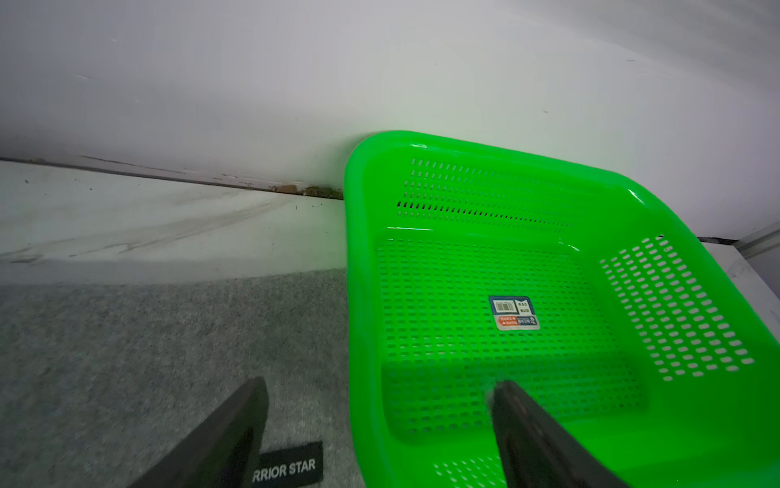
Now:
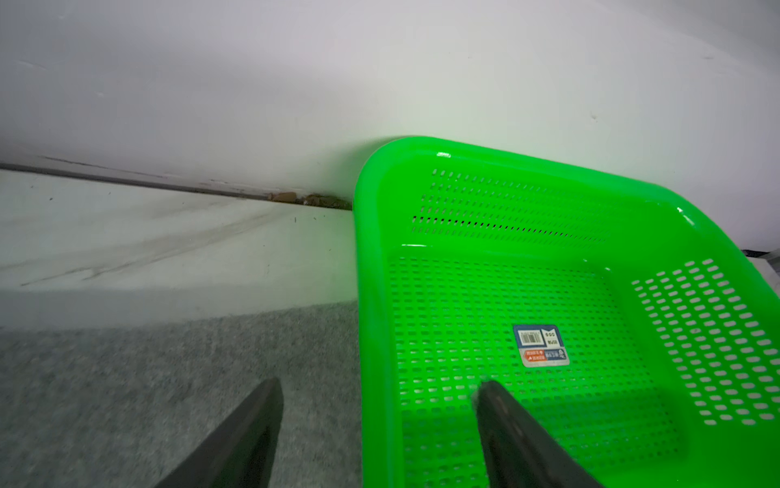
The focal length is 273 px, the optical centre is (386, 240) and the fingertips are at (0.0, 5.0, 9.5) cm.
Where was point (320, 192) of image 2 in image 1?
[318, 185]
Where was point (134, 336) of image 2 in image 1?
[167, 287]
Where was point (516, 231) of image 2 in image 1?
[491, 216]
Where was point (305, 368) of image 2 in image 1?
[305, 315]
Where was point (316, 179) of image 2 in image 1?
[313, 173]
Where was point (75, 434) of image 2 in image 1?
[126, 354]
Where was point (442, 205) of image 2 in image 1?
[423, 191]
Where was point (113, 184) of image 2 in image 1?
[141, 178]
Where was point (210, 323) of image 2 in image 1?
[227, 280]
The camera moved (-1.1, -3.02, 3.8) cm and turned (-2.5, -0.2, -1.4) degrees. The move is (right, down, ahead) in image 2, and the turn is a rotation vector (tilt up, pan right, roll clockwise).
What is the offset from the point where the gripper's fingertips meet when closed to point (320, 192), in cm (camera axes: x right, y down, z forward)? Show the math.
Match in image 1: (318, 185)
Lens distortion: small
With the camera's turn undone = (318, 185) rotated by (2.5, 0.2, 1.4) degrees = (320, 171)
Parallax in y = 171 - 192 = -21 px
Pixels from centre = 171 - 240 = -69 px
Depth = (focal length * move down - pixels from centre * move ahead) / parallax = (273 * (-3.02) - (-69) * 3.8) / (-21) = (-824.46 - (-262.2)) / (-21) = -562.26 / (-21) = 26.8 cm
Right of the camera ≈ -6.4 cm
Down from the camera ≈ -4.3 cm
From the fingertips = (right, down, depth) - fingertips = (-6.4, -4.3, 26.8) - (0.0, 5.0, 9.5) = (-6.4, -9.3, 17.3) cm
Between the fingers? no
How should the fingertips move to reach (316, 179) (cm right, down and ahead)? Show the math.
Match in image 1: (313, 173)
Lens distortion: small, but non-square pixels can throw off triangulation
Depth ≈ 25.6 cm
Right of the camera ≈ -6.5 cm
Down from the camera ≈ -5.3 cm
From the fingertips = (right, down, depth) - fingertips = (-6.5, -5.3, 25.6) - (0.0, 5.0, 9.5) = (-6.5, -10.3, 16.1) cm
Between the fingers? no
